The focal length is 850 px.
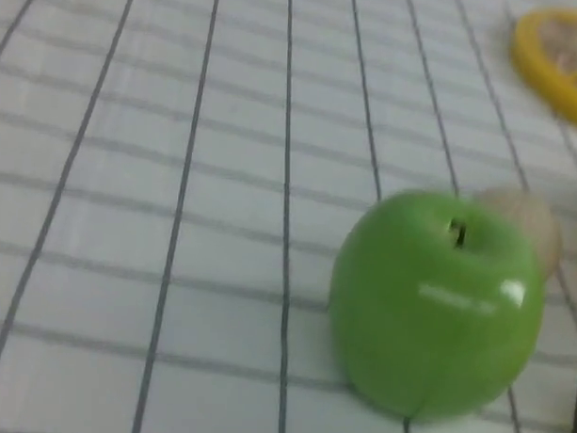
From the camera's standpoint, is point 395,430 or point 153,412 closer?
point 153,412

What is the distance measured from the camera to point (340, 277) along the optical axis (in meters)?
0.306

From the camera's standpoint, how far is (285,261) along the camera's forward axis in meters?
0.367

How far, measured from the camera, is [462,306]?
0.279 m

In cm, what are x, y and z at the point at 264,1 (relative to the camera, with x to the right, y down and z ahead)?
(-1.6, -14.6, 57.9)

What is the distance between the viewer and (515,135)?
1.769ft

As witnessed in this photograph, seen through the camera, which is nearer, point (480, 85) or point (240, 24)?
point (240, 24)

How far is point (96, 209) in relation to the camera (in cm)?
35.8

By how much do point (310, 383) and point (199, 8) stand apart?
302 millimetres

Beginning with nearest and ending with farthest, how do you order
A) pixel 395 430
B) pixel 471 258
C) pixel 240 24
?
pixel 471 258 < pixel 395 430 < pixel 240 24

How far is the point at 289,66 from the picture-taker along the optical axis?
0.516 metres

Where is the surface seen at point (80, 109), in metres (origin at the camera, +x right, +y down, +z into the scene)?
(-0.096, -0.050, 0.410)

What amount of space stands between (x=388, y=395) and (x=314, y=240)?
102mm

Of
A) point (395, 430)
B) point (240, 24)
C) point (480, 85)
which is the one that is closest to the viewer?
point (395, 430)

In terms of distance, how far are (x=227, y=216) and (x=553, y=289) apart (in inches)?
6.51

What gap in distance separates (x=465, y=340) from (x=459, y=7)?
48.2 cm

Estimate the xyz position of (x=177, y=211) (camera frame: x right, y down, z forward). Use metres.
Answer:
(-0.047, -0.002, 0.372)

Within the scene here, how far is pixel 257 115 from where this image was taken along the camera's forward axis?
457mm

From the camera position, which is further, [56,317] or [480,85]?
[480,85]

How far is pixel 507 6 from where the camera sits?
0.749 meters

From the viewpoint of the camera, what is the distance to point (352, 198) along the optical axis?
42.2cm

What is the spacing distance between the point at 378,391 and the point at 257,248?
9.4 centimetres

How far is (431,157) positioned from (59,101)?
200 millimetres
